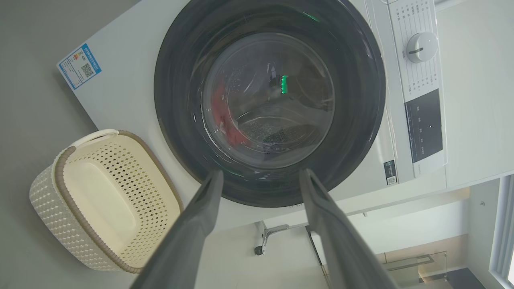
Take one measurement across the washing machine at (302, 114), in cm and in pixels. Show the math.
Real size: about 82.0 cm
Endpoints: (88, 114), (443, 114)
Size in pixels = 443 - 88 = 355 px
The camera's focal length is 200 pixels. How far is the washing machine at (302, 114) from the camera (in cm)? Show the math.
Depth = focal length * real size / size in pixels = 200 * 82.0 / 355 = 46.2 cm
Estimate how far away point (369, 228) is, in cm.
325.2
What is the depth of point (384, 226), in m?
3.20
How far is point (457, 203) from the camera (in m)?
2.86
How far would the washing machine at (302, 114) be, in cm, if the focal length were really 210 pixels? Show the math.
Depth = focal length * real size / size in pixels = 210 * 82.0 / 355 = 48.5 cm
